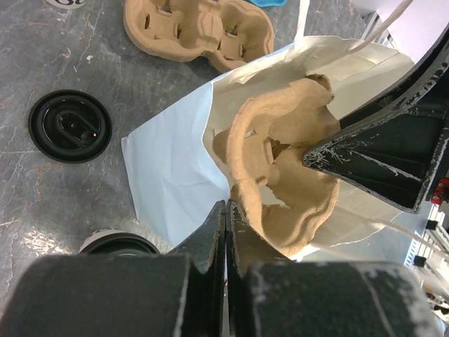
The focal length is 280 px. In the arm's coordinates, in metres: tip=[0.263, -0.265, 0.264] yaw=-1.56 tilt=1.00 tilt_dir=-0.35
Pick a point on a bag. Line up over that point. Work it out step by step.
Bag: pixel (178, 177)
Going straight down, the gripper lands at: (137, 188)
Error right in the picture ≈ -0.012 m (as if seen from straight overhead; perspective puts the point's pixel right of the landing spot)
Error up in the picture ≈ 0.015 m
Picture right, in the arm's axes = (cos(yaw), sin(yaw)) = (cos(-1.56), sin(-1.56)) = (0.011, -1.000)
Picture up, in the arm's axes = (-sin(yaw), cos(yaw)) = (1.000, 0.011)
Move = error right · picture right + error up · picture up = -0.012 · (0.011, -1.000) + 0.015 · (1.000, 0.011) = (0.015, 0.012) m
New position = tip + move = (0.263, -0.265) + (0.015, 0.012) = (0.278, -0.253) m
Distance to move = √(0.015² + 0.012²) = 0.019 m
Already lined up (within 0.02 m)? 0.019 < 0.02, so yes
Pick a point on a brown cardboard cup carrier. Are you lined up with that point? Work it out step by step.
Brown cardboard cup carrier: pixel (276, 124)
Going straight down, the gripper lands at: (137, 188)
Error right in the picture ≈ 0.049 m
Error up in the picture ≈ 0.050 m
Picture right, in the arm's axes = (cos(yaw), sin(yaw)) = (cos(-1.56), sin(-1.56)) = (0.011, -1.000)
Picture up, in the arm's axes = (-sin(yaw), cos(yaw)) = (1.000, 0.011)
Move = error right · picture right + error up · picture up = 0.049 · (0.011, -1.000) + 0.050 · (1.000, 0.011) = (0.051, -0.048) m
New position = tip + move = (0.263, -0.265) + (0.051, -0.048) = (0.314, -0.313) m
Distance to move = √(0.051² + (-0.048)²) = 0.070 m
Lined up (within 0.02 m)? 0.070 ≥ 0.02, so no
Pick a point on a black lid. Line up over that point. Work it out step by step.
Black lid: pixel (69, 123)
Going straight down, the gripper lands at: (137, 188)
Error right in the picture ≈ -0.082 m
Error up in the picture ≈ 0.079 m
Picture right, in the arm's axes = (cos(yaw), sin(yaw)) = (cos(-1.56), sin(-1.56)) = (0.011, -1.000)
Picture up, in the arm's axes = (-sin(yaw), cos(yaw)) = (1.000, 0.011)
Move = error right · picture right + error up · picture up = -0.082 · (0.011, -1.000) + 0.079 · (1.000, 0.011) = (0.078, 0.083) m
New position = tip + move = (0.263, -0.265) + (0.078, 0.083) = (0.341, -0.182) m
Distance to move = √(0.078² + 0.083²) = 0.114 m
Already lined up (within 0.02 m)? 0.114 ≥ 0.02, so no
